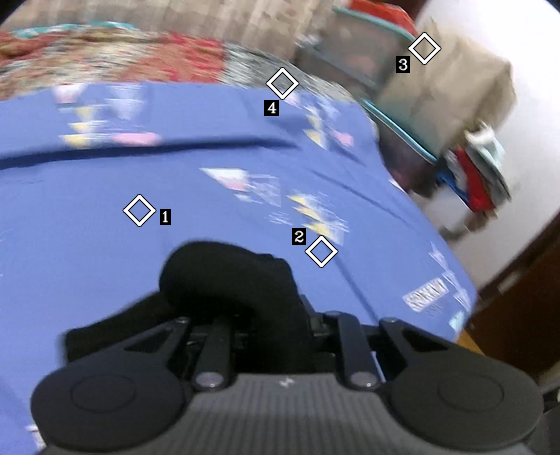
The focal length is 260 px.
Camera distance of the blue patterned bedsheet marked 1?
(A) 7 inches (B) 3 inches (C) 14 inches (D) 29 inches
C
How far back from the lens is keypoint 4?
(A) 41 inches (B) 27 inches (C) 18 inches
B
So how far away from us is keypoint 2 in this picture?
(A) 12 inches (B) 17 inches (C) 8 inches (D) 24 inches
B
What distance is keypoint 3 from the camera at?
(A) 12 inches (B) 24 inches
B
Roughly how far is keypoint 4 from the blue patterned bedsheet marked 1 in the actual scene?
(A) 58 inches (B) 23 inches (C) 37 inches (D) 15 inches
B
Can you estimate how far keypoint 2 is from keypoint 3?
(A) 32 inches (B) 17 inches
A
